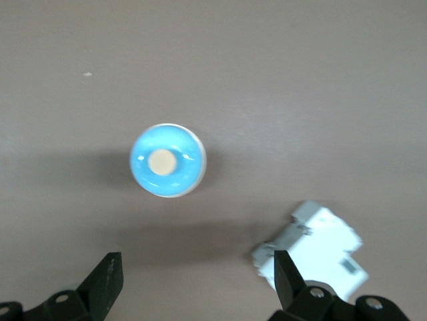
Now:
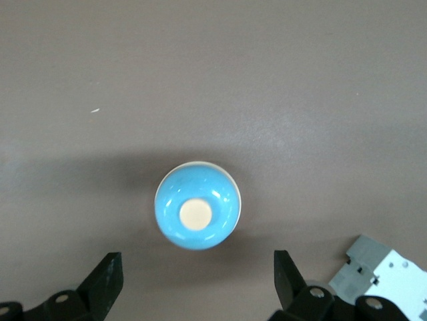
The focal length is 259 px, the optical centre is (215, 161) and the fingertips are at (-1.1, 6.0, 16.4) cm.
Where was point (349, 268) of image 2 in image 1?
[292, 226]
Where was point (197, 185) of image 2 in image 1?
[166, 139]
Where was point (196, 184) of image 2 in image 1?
[166, 139]
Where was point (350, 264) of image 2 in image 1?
[293, 223]
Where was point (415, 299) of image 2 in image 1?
[337, 249]
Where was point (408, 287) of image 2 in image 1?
[334, 239]
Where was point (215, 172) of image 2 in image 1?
[184, 133]
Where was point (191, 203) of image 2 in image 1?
[159, 152]
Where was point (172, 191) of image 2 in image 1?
[145, 143]
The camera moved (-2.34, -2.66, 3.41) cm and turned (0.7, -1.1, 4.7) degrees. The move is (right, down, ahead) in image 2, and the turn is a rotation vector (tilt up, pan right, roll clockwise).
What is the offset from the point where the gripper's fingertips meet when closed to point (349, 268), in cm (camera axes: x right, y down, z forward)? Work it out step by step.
Same point in image 1: (292, 226)
Lens distortion: small
Corrected for the turn = (292, 226) rotated by (-0.7, 1.1, -4.7) degrees = (303, 223)
Shift in x = 303 − 349 = -46 px
Pixels from centre = 303 − 215 = 88 px
Depth = (focal length × move right − pixels from centre × move ahead) ÷ shift = (259 × (-2.34) − 88 × 3.41) ÷ (-46) = (-606.06 − 300.08) ÷ (-46) = -906.14 ÷ (-46) = 19.7 cm
Right of the camera ≈ 10.4 cm
Down from the camera ≈ 8.2 cm
From the fingertips = (right, down, depth) − fingertips = (10.4, 8.2, 19.7) − (-1.1, 6.0, 16.4) = (11.5, 2.2, 3.3) cm
Would the fingertips close on that exact spot? no
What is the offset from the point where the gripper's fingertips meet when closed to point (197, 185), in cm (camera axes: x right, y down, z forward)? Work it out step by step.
Same point in image 1: (166, 139)
Lens distortion: small
Corrected for the turn = (166, 139) rotated by (-0.7, 1.1, -4.7) degrees = (170, 146)
Shift in y = 146 − 185 = -39 px
Pixels from centre = 146 − 161 = -15 px
Depth = (focal length × move down − pixels from centre × move ahead) ÷ shift = (259 × (-2.66) − (-15) × 3.41) ÷ (-39) = (-688.94 − (-51.15)) ÷ (-39) = -637.79 ÷ (-39) = 16.4 cm
Right of the camera = (x − centre x) × depth ÷ focal length = (197 − 215) × 16.4 ÷ 259 = -1.1 cm
Down from the camera = (y − centre y) × depth ÷ focal length = (185 − 161) × 16.4 ÷ 259 = 1.5 cm
From the fingertips = (right, down, depth) − fingertips = (-1.1, 1.5, 16.4) − (-1.1, 6.0, 16.4) = (0.0, -4.5, 0.0) cm
Would the fingertips close on that exact spot? no
